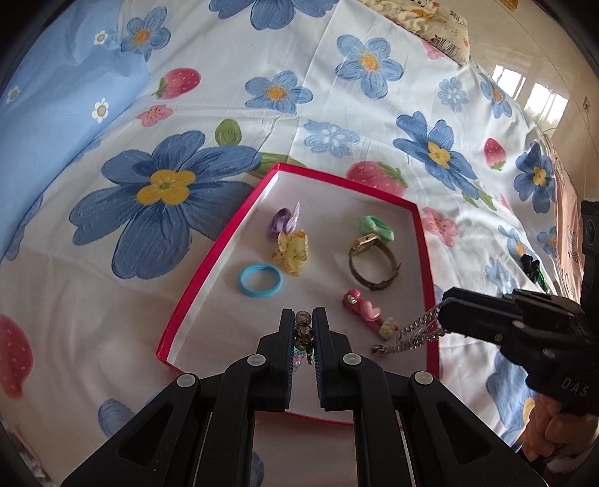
pixel (351, 90) depth value: 42.1 cm.
more distant of pixel (274, 448) / pixel (313, 87): Pixel (313, 87).
distant one of pixel (268, 156), pixel (406, 162): Pixel (406, 162).
